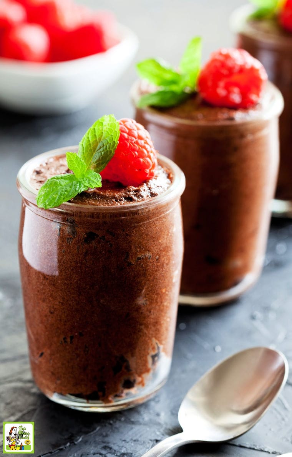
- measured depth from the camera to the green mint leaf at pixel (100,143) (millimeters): 342
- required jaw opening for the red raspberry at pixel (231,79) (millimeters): 26
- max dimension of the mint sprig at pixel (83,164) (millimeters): 40
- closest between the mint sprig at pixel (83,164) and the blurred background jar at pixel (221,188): mint sprig
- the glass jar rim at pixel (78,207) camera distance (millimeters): 330
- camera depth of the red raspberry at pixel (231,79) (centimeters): 41.2
